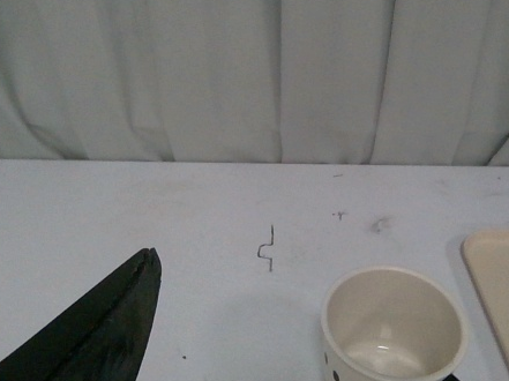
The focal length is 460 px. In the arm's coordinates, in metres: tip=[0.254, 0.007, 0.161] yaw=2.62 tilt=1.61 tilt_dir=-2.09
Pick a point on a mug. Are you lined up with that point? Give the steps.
Mug: at (390, 346)
Going straight down, the gripper lands: below the picture
Gap right in the picture ≈ 0.075 m
Gap up in the picture ≈ 0.182 m
Picture right, in the arm's axes = (cos(yaw), sin(yaw)) = (cos(2.62), sin(2.62)) = (-0.867, 0.498)
Picture up, in the arm's axes = (-sin(yaw), cos(yaw)) = (-0.498, -0.867)
Move = gap right · picture right + gap up · picture up = 0.075 · (-0.867, 0.498) + 0.182 · (-0.498, -0.867) = (-0.156, -0.120) m
Goal = tip + move = (0.254, 0.007) + (-0.156, -0.120) = (0.098, -0.113) m
Length of the move = √((-0.156)² + (-0.120)²) = 0.197 m
Lined up (within 0.02 m)? 0.197 ≥ 0.02, so no
